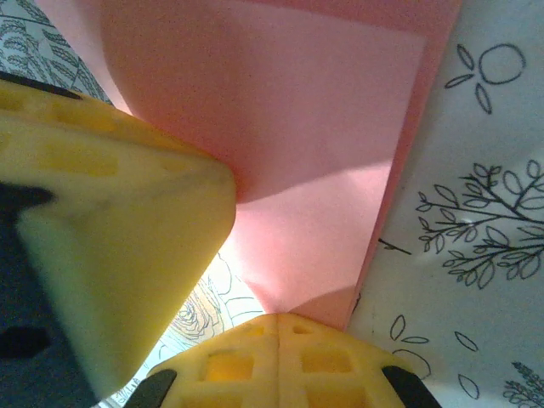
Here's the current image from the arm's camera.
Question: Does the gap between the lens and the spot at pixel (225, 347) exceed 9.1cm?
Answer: no

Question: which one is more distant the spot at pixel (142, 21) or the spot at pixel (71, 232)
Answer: the spot at pixel (142, 21)

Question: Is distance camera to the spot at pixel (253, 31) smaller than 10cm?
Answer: yes

